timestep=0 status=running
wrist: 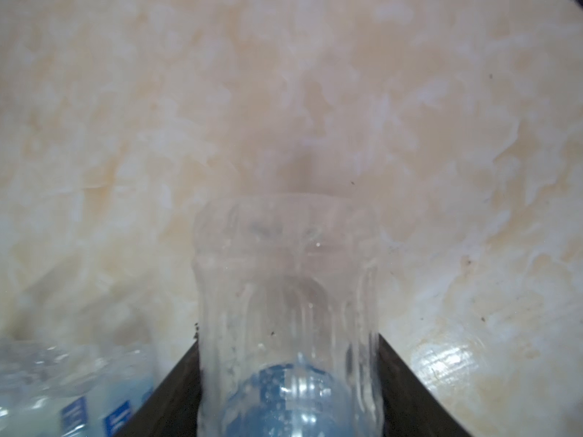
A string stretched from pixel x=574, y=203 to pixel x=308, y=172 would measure 5.8 in.
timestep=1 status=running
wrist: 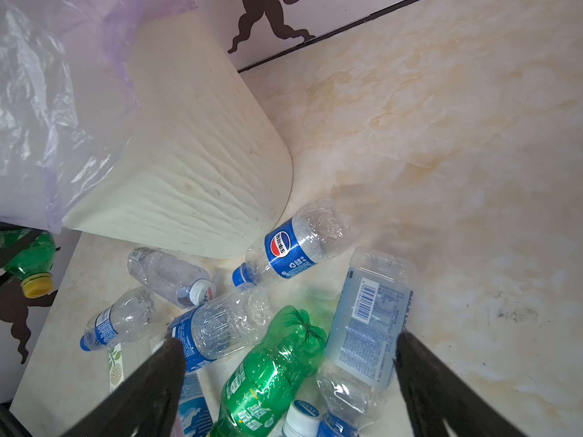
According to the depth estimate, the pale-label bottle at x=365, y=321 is 8.2 in from the camera.
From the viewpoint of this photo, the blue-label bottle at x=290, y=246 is 10.3 in away.
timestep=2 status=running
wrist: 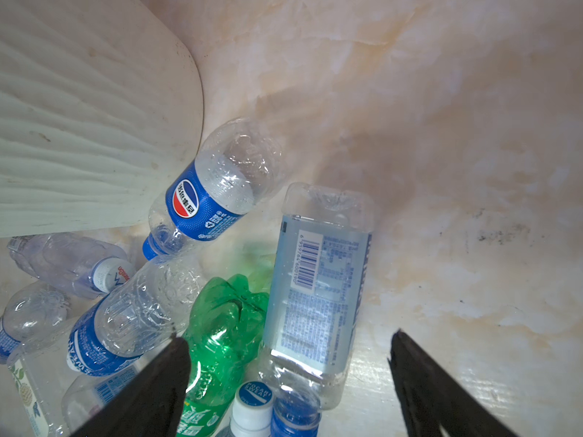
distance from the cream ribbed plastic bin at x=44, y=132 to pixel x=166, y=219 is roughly 3.3 in
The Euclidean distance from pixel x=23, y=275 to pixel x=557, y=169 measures 25.2 in.
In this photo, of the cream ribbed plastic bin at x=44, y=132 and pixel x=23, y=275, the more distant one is pixel x=23, y=275.
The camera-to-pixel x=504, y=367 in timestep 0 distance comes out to 5.4 in.
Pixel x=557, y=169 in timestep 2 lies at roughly 5.7 in from the camera.
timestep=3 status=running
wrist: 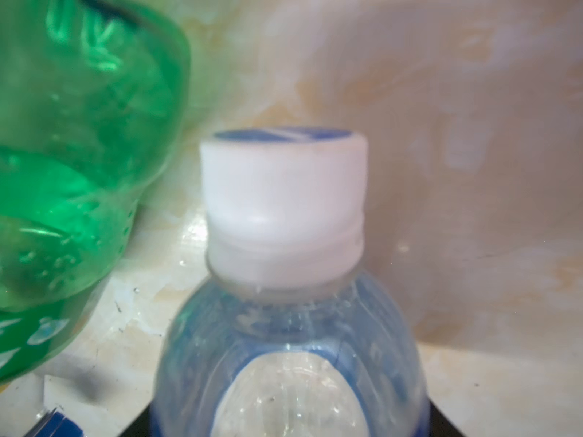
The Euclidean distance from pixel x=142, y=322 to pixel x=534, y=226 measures 6.5 in.
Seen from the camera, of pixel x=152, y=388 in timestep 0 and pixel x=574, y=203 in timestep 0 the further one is pixel x=152, y=388 in timestep 0.
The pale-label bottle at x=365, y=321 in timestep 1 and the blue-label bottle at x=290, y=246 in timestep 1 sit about 3.8 in from each other.
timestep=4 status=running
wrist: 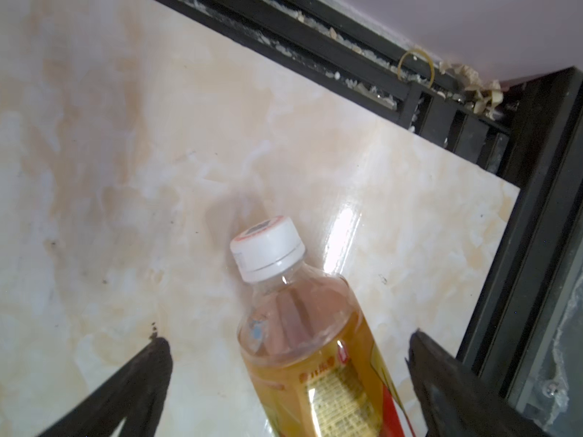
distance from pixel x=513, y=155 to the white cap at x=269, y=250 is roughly 7.6 in
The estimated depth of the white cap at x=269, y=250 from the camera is 3.9 in.
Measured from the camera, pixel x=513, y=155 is 6.9 in away.
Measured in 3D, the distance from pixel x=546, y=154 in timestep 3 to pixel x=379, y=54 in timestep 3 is 2.2 in.
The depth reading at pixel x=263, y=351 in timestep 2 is 6.2 in.
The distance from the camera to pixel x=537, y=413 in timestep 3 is 4.2 in.
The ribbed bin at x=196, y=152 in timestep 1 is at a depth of 8.2 in.
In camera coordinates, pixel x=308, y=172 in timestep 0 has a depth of 6.4 in.
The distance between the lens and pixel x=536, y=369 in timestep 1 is 7.7 in.
